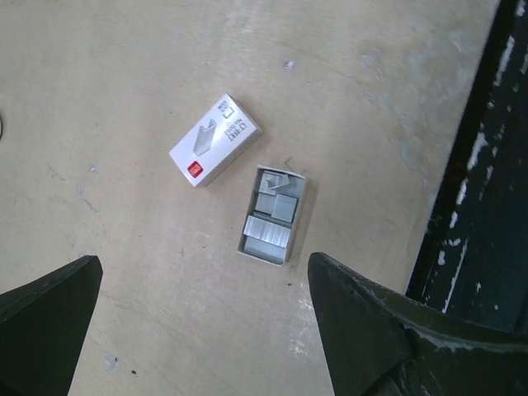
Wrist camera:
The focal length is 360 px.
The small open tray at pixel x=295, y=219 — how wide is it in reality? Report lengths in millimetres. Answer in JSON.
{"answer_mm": 32}
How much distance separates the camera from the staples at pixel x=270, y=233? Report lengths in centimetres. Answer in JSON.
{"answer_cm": 21.0}
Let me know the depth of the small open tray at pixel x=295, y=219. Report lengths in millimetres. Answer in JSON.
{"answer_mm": 205}
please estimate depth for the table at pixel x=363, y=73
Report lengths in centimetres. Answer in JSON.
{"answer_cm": 20.0}
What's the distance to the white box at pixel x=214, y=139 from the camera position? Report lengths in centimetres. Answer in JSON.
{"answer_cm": 21.8}
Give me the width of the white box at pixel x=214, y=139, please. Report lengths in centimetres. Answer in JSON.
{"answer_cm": 3.2}
